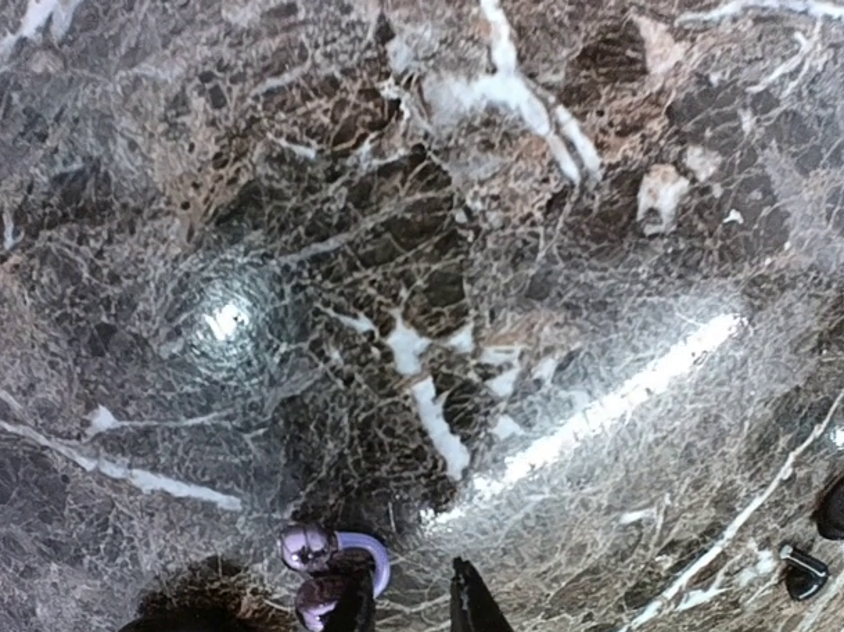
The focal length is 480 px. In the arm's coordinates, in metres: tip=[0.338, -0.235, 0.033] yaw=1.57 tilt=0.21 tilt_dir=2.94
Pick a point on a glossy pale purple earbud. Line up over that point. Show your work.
Glossy pale purple earbud: at (309, 546)
Going straight down, the gripper lands at: (411, 536)
Offset right in the picture ≈ -0.025 m
Offset up in the picture ≈ 0.001 m
Picture right, in the arm's axes = (cos(yaw), sin(yaw)) = (cos(1.57), sin(1.57)) = (0.001, 1.000)
Picture up, in the arm's axes = (-sin(yaw), cos(yaw)) = (-1.000, 0.001)
Move = offset right · picture right + offset up · picture up = -0.025 · (0.001, 1.000) + 0.001 · (-1.000, 0.001) = (-0.001, -0.025) m
Target = tip + move = (0.338, -0.235) + (-0.001, -0.025) = (0.337, -0.260) m
Distance to move = √((-0.001)² + (-0.025)²) = 0.025 m
Already lined up (within 0.02 m)? 0.025 ≥ 0.02, so no
